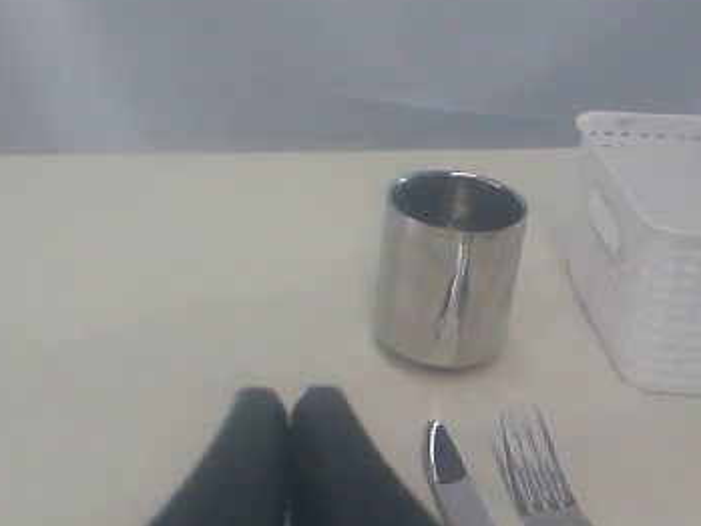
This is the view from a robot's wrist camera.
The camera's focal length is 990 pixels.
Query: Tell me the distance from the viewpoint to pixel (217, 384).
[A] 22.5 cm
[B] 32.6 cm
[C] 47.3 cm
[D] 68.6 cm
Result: [C]
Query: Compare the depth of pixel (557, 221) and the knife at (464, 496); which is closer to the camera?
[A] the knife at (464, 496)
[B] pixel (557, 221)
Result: [A]
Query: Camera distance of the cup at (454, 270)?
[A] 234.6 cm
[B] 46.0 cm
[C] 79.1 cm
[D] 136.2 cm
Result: [B]
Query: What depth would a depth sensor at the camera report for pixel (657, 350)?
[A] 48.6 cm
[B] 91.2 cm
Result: [A]
